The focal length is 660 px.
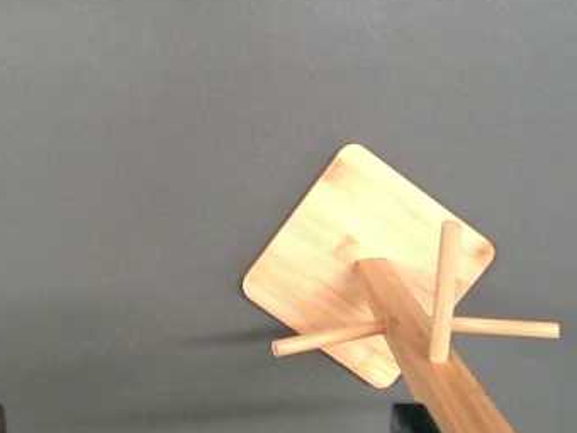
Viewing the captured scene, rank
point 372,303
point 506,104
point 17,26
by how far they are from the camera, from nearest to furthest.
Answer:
point 372,303
point 17,26
point 506,104

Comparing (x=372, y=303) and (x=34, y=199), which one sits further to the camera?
(x=34, y=199)

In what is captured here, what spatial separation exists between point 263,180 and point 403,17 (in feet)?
0.577

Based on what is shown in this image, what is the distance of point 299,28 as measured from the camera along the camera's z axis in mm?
538

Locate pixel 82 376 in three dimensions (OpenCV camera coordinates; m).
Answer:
(-0.185, 0.143, 0.579)

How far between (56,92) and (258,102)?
0.559 ft

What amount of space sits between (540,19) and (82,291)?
0.448m

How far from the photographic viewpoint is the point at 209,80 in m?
0.541

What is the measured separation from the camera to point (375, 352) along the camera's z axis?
581mm

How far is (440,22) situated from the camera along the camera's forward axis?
1.785 feet

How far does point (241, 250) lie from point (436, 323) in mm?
250

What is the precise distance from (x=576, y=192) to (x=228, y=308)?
12.27 inches

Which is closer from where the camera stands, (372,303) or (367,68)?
(372,303)

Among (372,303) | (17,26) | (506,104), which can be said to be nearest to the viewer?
(372,303)

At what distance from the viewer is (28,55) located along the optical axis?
1.733ft

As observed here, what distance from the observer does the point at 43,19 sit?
1.718 ft

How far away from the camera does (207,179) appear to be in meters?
0.555

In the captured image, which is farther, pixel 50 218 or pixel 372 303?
pixel 50 218

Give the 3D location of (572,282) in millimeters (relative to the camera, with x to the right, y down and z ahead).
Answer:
(243, 56, 590)

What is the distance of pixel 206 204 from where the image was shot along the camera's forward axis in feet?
1.834

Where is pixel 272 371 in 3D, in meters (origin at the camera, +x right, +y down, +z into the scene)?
(-0.015, 0.137, 0.588)

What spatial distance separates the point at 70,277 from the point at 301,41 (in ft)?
0.929

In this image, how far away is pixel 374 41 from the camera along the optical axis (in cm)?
54.4
